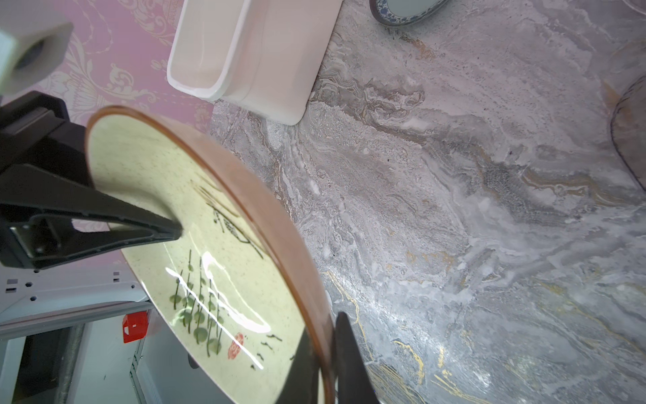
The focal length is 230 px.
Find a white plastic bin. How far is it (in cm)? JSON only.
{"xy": [247, 51], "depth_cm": 32.1}
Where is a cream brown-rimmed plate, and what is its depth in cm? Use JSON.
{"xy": [232, 283], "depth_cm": 15.3}
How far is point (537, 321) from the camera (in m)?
0.235
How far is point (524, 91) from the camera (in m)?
0.263
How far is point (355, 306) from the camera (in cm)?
35.2
